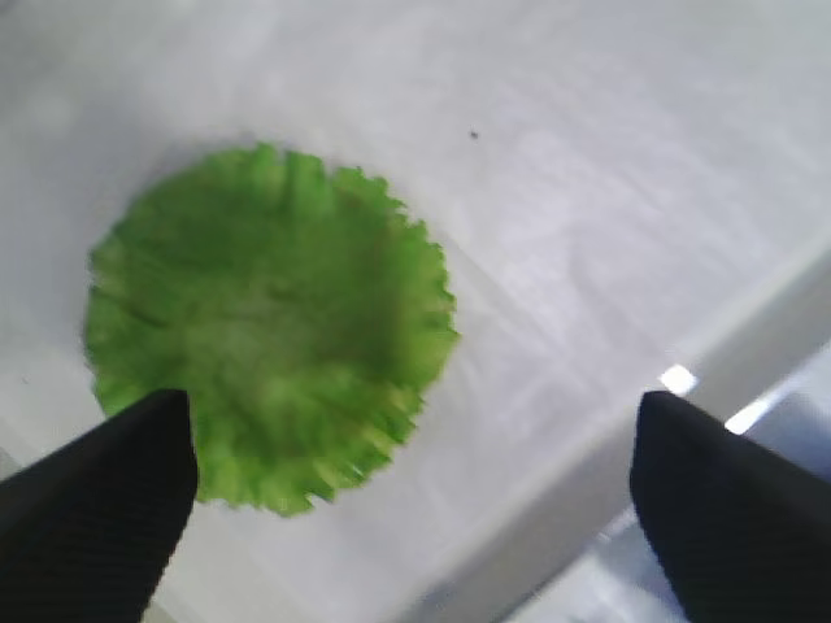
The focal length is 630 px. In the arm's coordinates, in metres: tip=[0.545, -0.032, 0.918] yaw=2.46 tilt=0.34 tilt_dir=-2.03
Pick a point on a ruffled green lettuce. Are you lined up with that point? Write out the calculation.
Ruffled green lettuce: pixel (269, 286)
Where the gripper would land: (433, 359)
Error right in the picture ≈ -0.052 m
Error up in the picture ≈ 0.023 m
Picture right, in the arm's axes = (cos(yaw), sin(yaw)) = (cos(2.46), sin(2.46)) = (-0.777, 0.630)
Picture up, in the arm's axes = (-sin(yaw), cos(yaw)) = (-0.630, -0.777)
Move = error right · picture right + error up · picture up = -0.052 · (-0.777, 0.630) + 0.023 · (-0.630, -0.777) = (0.026, -0.051) m
New position = tip + move = (0.545, -0.032) + (0.026, -0.051) = (0.571, -0.083) m
Distance to move = √(0.026² + (-0.051)²) = 0.057 m
Lined up (within 0.02 m)? 0.057 ≥ 0.02, so no
